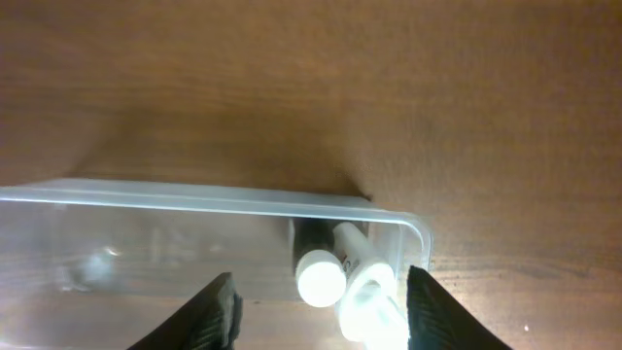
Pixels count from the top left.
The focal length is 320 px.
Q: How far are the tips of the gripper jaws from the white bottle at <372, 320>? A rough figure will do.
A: Measured at the fingertips, my distance to the white bottle at <372, 320> is 12 cm.
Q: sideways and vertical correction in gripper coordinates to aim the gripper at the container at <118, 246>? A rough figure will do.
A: In the gripper frame, pointing the fingers straight at the container at <118, 246> calls for a shift of 18 cm to the left and 11 cm down.
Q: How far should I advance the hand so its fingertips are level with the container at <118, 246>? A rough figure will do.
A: Along the gripper's pointing direction, the container at <118, 246> lies ahead of the fingertips by 17 cm.
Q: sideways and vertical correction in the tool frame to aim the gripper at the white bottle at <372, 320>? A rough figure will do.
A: The in-plane displacement from the gripper axis to the white bottle at <372, 320> amounts to 4 cm to the right and 9 cm down.
